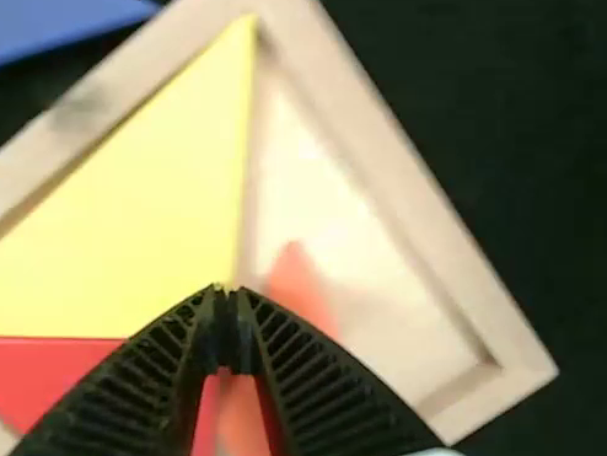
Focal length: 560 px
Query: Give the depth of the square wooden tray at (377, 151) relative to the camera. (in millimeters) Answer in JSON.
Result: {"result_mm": 124}
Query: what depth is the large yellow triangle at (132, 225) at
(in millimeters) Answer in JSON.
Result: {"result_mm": 125}
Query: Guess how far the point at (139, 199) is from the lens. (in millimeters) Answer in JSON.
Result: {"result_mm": 123}
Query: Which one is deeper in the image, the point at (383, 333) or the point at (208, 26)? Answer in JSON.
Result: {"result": "point at (383, 333)"}
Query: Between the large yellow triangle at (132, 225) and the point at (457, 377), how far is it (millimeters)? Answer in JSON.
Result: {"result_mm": 91}
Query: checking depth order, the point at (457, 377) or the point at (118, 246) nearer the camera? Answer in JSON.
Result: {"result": "point at (118, 246)"}
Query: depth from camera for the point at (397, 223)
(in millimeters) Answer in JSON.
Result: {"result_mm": 132}
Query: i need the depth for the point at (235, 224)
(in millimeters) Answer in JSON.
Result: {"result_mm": 128}
